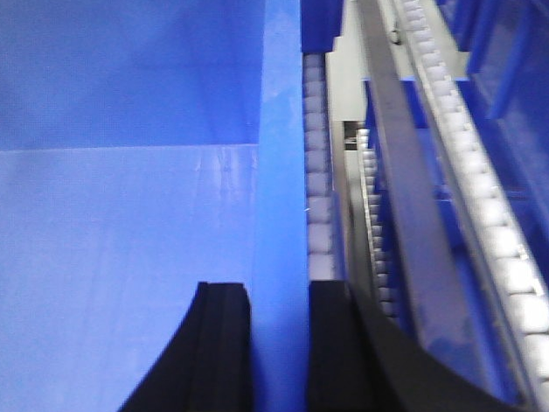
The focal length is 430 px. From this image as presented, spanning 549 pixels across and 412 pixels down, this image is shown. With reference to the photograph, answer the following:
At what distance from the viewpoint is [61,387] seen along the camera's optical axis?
25.1cm

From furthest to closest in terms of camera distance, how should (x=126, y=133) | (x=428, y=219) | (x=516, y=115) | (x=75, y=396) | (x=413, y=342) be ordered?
(x=516, y=115) → (x=428, y=219) → (x=126, y=133) → (x=75, y=396) → (x=413, y=342)

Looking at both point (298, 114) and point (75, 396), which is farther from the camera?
point (75, 396)

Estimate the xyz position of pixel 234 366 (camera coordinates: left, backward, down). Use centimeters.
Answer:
(0.8, -8.3, 3.0)

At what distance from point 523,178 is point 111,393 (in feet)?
1.475

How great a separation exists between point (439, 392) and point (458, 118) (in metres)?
0.494

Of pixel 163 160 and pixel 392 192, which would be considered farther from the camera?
pixel 392 192

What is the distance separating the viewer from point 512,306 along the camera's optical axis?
35.4 cm

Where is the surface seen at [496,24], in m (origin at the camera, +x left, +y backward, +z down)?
(-0.271, -0.528, -0.222)

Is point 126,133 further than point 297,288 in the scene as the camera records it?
Yes

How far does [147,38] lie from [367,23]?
47.1cm

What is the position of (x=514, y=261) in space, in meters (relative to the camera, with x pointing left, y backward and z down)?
(-0.208, -0.381, 0.049)

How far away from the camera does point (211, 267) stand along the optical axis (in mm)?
278

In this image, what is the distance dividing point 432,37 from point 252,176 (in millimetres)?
439

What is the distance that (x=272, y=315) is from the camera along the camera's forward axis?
109 mm

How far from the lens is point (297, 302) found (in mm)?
112

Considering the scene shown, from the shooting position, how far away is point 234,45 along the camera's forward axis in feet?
0.943

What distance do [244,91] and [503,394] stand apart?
0.982 ft

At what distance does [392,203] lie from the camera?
1.339 ft

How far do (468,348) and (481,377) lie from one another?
0.020m

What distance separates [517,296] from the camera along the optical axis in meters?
0.358

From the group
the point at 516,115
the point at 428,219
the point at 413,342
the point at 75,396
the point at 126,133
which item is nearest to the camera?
the point at 413,342

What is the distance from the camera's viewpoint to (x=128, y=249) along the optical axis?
11.36 inches
